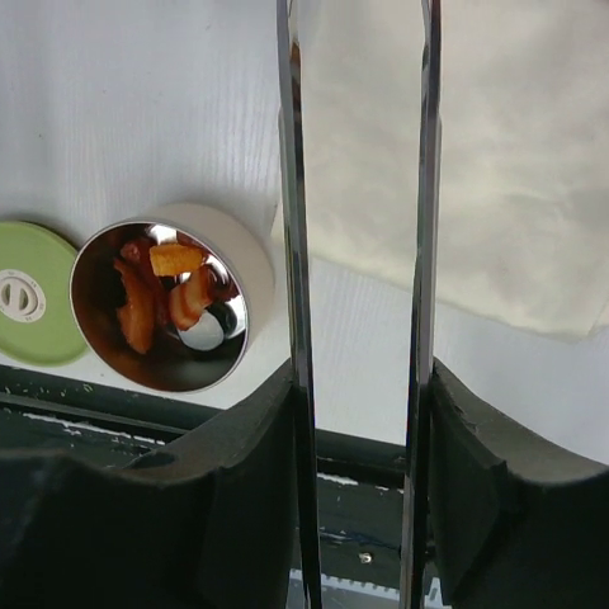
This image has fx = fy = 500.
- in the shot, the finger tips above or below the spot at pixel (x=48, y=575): Above
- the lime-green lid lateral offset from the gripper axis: Left 25 centimeters
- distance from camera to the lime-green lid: 36 centimeters
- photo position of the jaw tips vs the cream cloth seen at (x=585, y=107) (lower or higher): Lower
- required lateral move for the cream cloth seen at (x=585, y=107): Right
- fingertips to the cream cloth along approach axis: 18 centimeters
